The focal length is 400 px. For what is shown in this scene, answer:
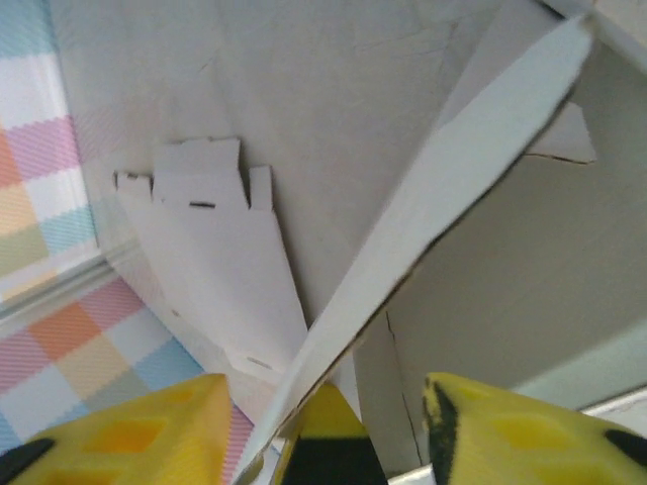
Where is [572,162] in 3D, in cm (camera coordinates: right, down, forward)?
(11.3, -3.7, 17.6)

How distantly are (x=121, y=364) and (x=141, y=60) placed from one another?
0.540 metres

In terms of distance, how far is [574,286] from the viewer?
0.201 metres

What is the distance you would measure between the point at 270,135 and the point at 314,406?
0.191m

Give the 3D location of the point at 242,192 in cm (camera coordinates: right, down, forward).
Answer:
(-6.3, -4.2, 32.5)

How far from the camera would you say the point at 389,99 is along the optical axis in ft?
0.721

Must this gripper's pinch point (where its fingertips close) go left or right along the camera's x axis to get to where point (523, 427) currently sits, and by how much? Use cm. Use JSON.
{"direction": "right", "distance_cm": 3.5}

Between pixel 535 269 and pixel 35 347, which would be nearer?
pixel 535 269

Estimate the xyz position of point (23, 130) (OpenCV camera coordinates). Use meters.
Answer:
(-0.378, -0.145, 0.503)

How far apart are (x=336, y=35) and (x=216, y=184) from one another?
16.7cm

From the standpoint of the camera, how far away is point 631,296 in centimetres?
18.6

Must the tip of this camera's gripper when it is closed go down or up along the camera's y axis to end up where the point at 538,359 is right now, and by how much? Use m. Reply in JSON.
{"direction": "down", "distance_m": 0.034}

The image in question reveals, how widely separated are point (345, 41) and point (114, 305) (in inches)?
27.93

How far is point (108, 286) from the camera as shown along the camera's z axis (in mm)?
775

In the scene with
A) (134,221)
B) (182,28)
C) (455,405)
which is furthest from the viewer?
(134,221)

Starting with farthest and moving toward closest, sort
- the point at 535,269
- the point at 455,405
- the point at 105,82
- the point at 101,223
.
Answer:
the point at 101,223
the point at 105,82
the point at 535,269
the point at 455,405

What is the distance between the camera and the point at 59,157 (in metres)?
0.564

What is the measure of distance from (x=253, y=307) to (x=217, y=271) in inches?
2.11

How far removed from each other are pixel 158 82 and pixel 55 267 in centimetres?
50.9

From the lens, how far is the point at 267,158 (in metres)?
0.310

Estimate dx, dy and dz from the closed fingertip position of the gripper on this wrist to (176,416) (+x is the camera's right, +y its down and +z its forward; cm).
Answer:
(-2.7, -0.4, -2.2)

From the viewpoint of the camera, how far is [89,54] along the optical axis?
1.360ft

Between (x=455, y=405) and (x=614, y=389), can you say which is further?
(x=614, y=389)

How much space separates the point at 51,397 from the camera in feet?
2.078

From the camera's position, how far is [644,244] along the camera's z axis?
0.567 ft

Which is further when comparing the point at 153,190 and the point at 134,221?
the point at 134,221

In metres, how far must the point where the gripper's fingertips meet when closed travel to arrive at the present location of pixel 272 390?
0.461
